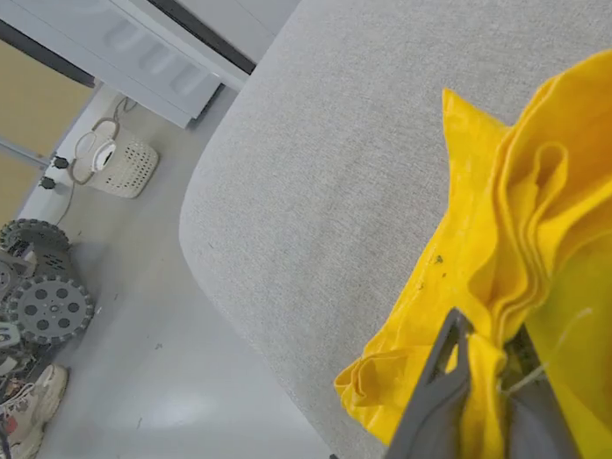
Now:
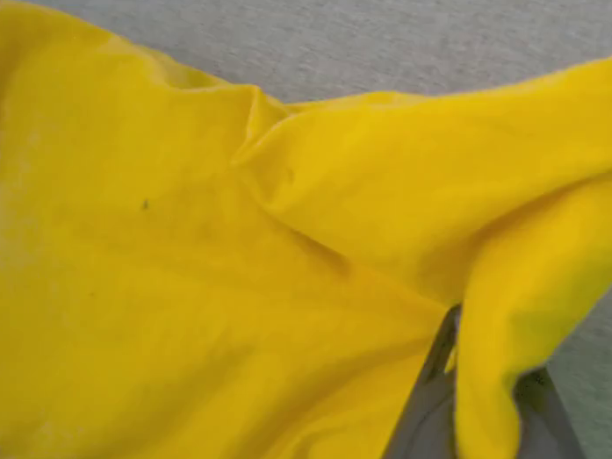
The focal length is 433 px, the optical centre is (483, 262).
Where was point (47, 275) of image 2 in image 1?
out of view
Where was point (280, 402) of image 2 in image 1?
out of view
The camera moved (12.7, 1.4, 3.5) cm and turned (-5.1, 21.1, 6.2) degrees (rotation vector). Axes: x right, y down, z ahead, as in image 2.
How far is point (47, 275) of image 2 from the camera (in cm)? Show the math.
In image 1: out of view, so can't triangulate
Depth ≈ 11.4 cm
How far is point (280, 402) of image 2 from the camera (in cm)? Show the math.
In image 1: out of view, so can't triangulate
Depth ≈ 10.4 cm
